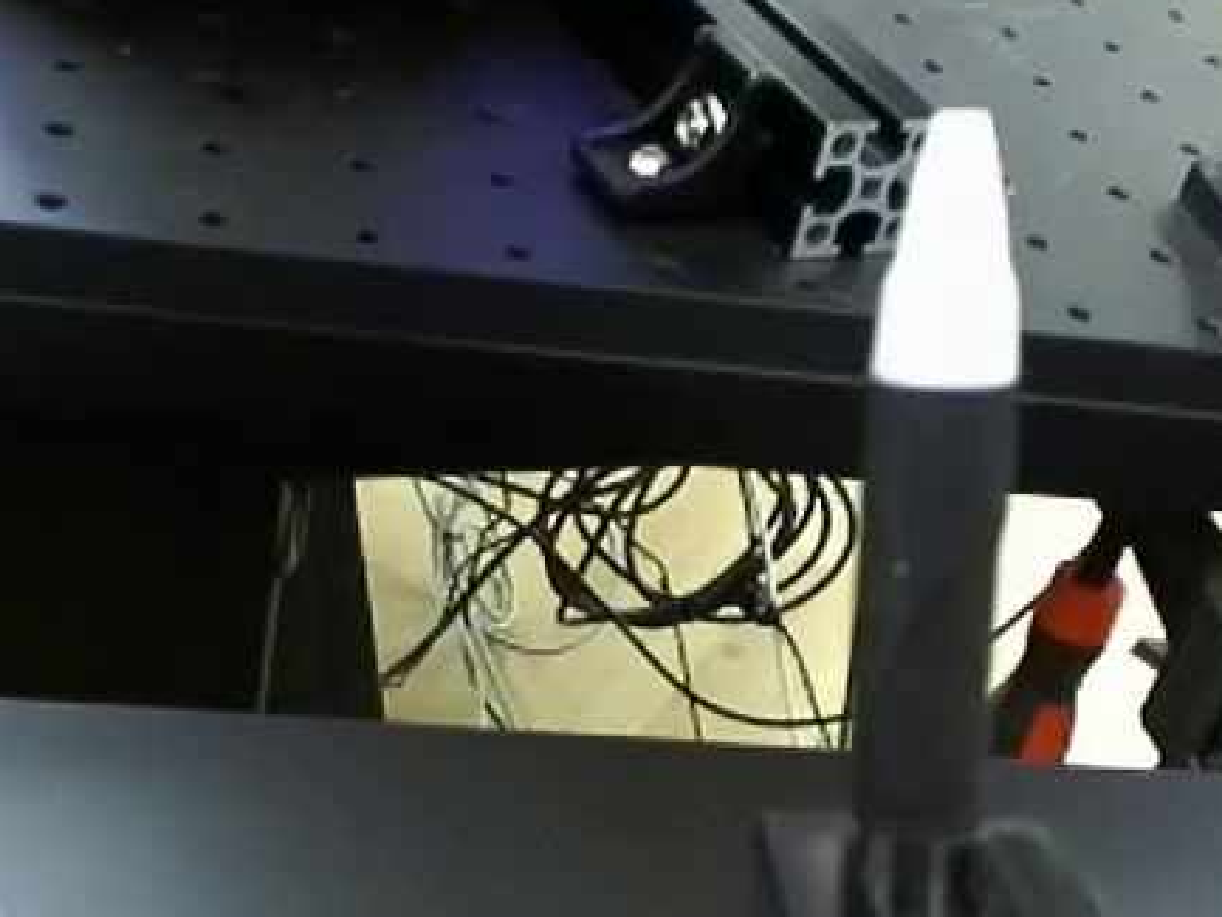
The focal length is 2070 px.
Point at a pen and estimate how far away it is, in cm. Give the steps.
Location: (932, 548)
Endpoints: (865, 472), (1011, 483)
Size in pixels = sqrt((1011 - 865)^2 + (483 - 472)^2) = 146 px
True size ≈ 1.1 cm
Distance = focal length * true size / size in pixels = 2070 * 1.1 / 146 = 15.6 cm
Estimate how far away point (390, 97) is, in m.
0.45
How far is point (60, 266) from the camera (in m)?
0.39
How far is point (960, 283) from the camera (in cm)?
15.5
